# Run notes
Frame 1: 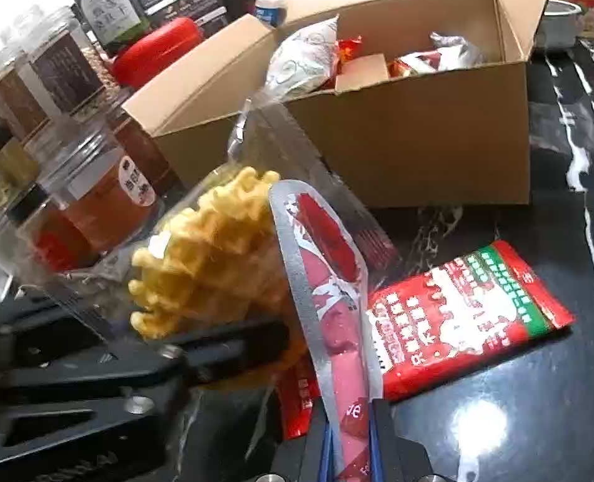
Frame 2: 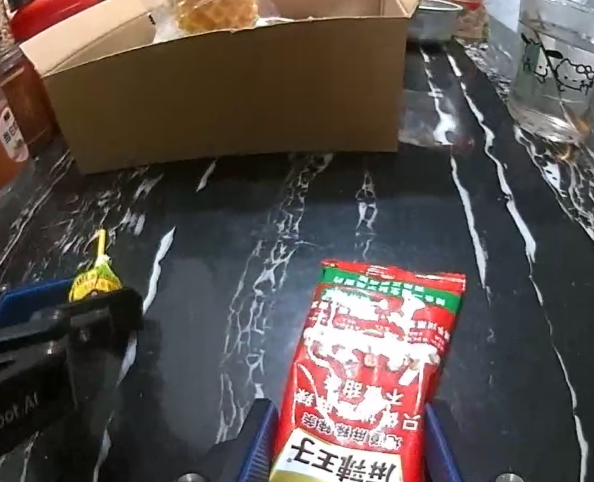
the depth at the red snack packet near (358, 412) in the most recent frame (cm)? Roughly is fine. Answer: About 11 cm.
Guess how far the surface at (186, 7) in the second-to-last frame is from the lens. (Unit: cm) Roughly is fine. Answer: About 40 cm from the camera.
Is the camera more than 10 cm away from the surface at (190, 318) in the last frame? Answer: yes
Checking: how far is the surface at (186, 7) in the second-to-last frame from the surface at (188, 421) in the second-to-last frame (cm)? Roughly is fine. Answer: 45 cm
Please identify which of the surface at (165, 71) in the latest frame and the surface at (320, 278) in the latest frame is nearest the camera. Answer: The surface at (320, 278) in the latest frame is nearer.
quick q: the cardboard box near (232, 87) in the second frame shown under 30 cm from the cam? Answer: yes
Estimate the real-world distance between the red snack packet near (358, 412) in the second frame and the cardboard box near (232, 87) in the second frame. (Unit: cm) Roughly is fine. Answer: About 18 cm apart.
